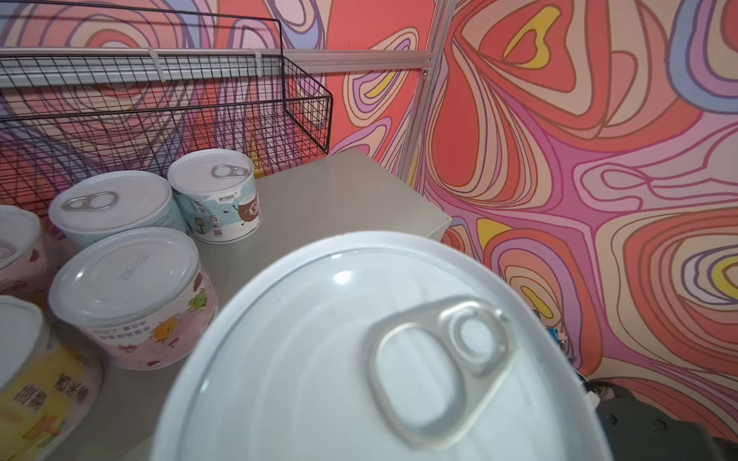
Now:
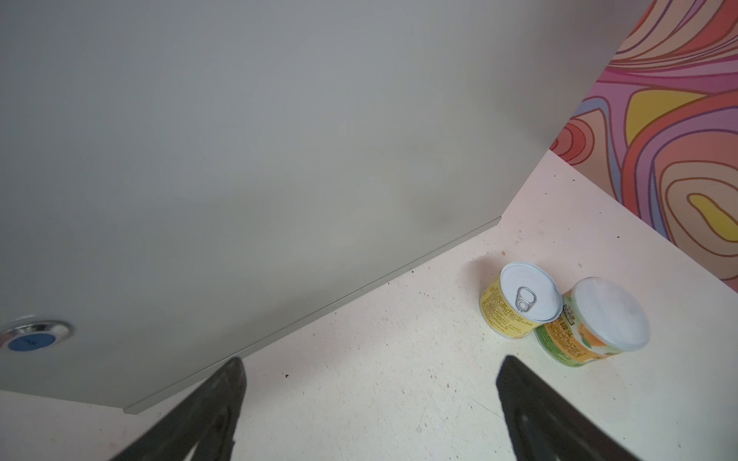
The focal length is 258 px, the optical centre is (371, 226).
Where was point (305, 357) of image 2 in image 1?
out of view
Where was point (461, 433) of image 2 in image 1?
out of view
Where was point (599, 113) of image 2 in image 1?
[462, 227]
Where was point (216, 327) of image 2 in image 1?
out of view
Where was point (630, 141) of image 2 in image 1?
[483, 247]
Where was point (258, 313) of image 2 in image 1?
out of view
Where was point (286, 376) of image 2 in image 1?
out of view
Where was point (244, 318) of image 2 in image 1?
out of view
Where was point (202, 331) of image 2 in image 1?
out of view
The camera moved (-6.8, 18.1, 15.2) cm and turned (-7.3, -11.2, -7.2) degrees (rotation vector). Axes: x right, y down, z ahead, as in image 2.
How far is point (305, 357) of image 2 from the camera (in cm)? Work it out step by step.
Match in image 1: out of view, so can't triangulate
Depth by eye ≈ 30.5 cm
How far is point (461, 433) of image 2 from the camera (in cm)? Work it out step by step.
Match in image 1: out of view, so can't triangulate
Depth by eye ≈ 27.6 cm
